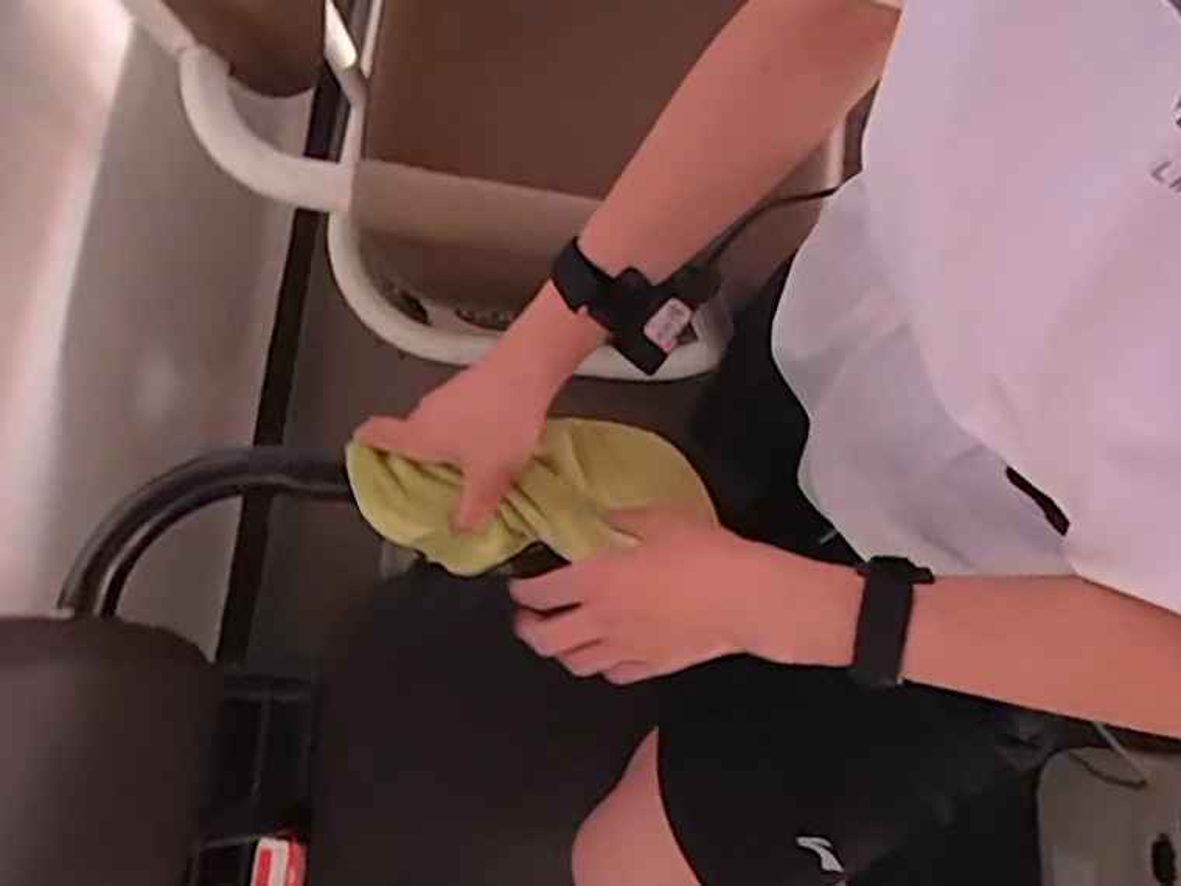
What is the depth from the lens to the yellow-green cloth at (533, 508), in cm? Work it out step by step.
Edge pixels: (360, 513), (701, 477)
Physical size across the view: about 22.5 cm
Apparent size = sqrt((701 - 360)^2 + (513 - 477)^2) = 343 px
Focal length: about 940 px
Distance = focal length * physical size / apparent size = 940 * 22.5 / 343 = 61.7 cm
